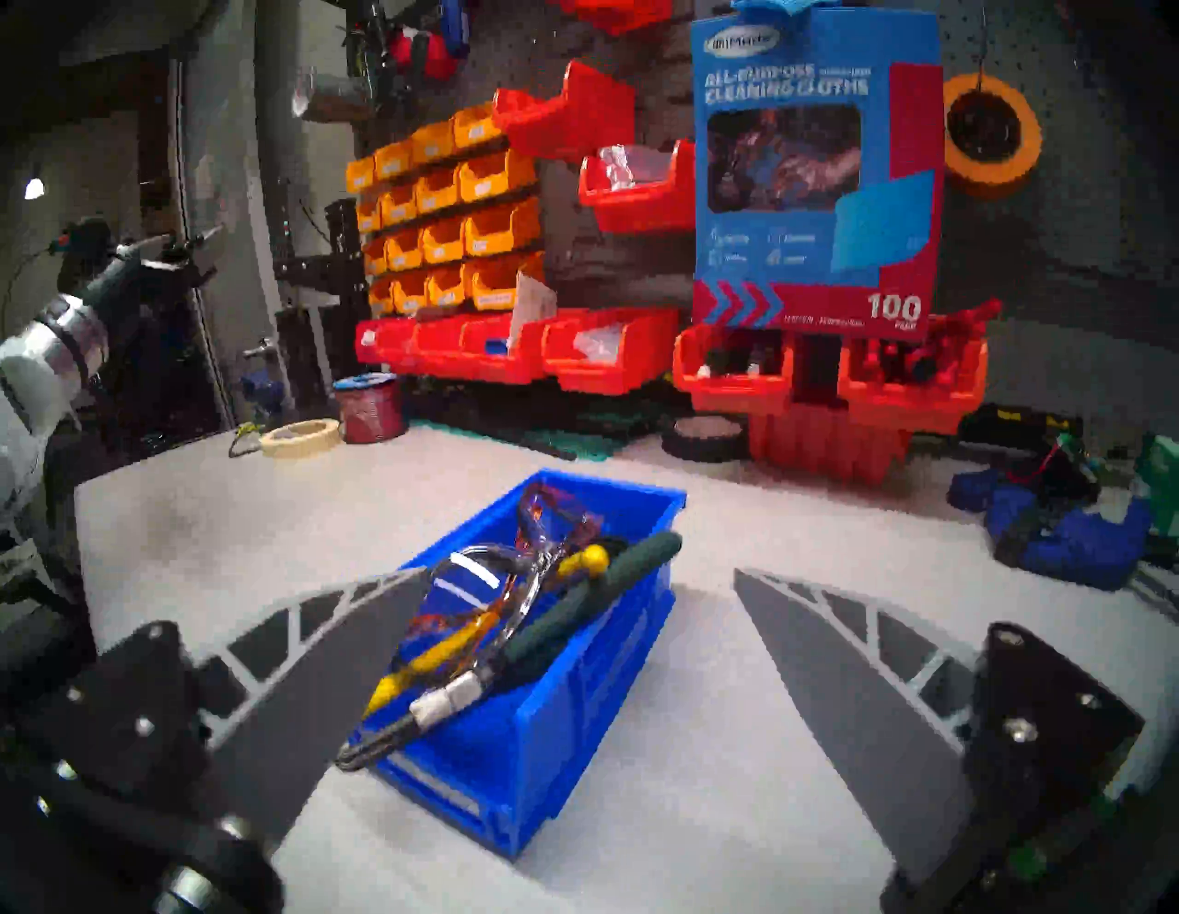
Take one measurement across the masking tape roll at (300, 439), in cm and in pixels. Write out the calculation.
Actual span ≈ 10.7 cm
Opposite edges: (261, 446), (339, 432)
Span in pixels = √((339 − 261)² + (446 − 432)²) = 79 px
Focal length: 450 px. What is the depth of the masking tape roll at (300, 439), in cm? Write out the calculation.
Distance from the camera = focal length × actual span / span in pixels = 450 × 10.7 / 79 = 60.9 cm
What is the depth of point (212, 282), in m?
1.499
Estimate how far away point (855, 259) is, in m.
0.298
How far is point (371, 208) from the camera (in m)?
0.771
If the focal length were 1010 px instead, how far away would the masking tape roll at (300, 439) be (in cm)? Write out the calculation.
Distance from the camera = focal length × actual span / span in pixels = 1010 × 10.7 / 79 = 136.8 cm
